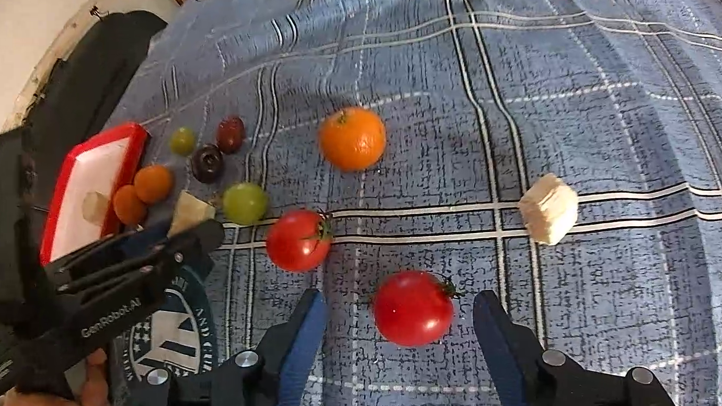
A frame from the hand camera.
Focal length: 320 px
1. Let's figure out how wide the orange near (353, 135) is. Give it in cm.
~3.6 centimeters
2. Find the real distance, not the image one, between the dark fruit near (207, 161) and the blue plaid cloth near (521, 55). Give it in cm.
~22.5 centimeters
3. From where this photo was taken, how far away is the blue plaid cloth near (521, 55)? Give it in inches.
~7.1 inches
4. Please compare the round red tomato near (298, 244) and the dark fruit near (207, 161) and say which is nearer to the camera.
the round red tomato
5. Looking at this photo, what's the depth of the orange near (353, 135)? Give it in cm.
~15.9 centimeters
